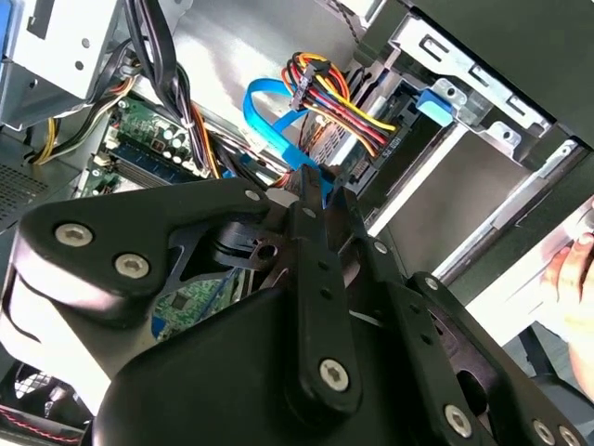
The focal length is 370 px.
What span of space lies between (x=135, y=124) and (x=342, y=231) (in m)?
0.25

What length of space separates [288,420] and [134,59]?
0.901 feet

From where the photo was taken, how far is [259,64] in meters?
0.30

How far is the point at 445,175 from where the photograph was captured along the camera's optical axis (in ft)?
0.90

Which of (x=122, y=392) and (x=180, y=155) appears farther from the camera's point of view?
(x=180, y=155)

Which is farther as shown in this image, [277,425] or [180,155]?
[180,155]

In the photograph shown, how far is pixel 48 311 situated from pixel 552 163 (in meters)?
0.20

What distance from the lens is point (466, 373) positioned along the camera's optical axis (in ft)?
0.33

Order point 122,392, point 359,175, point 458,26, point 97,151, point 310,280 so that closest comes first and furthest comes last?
point 122,392, point 310,280, point 458,26, point 359,175, point 97,151

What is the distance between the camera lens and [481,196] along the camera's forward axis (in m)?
0.23

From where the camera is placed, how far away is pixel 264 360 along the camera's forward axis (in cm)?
7.1

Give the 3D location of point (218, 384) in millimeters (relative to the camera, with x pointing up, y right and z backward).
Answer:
(-28, -13, -63)

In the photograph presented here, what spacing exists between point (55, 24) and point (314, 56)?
111mm

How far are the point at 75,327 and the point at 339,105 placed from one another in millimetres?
137

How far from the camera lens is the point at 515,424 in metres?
0.08

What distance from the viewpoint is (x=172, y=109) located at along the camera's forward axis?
0.820 ft

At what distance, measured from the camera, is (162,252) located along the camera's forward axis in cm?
7.8

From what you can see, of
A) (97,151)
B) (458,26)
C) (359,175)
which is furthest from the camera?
(97,151)

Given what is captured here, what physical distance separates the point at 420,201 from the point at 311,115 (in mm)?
109

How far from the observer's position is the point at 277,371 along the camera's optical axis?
0.07 m

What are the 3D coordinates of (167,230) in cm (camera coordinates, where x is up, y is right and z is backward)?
(-0.2, -2.9, -8.4)

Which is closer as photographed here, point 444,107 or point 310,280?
point 310,280

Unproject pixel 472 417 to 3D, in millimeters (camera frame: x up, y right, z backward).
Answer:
(-38, 34, -70)
